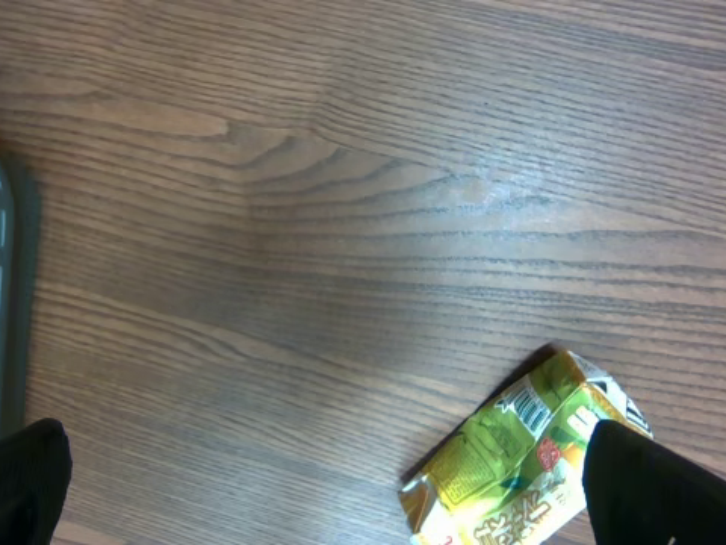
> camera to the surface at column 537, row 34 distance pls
27.8 centimetres
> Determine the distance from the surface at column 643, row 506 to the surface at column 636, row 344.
24.7 centimetres
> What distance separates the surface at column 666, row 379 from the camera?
29.8 centimetres
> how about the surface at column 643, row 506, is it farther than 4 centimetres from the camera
yep
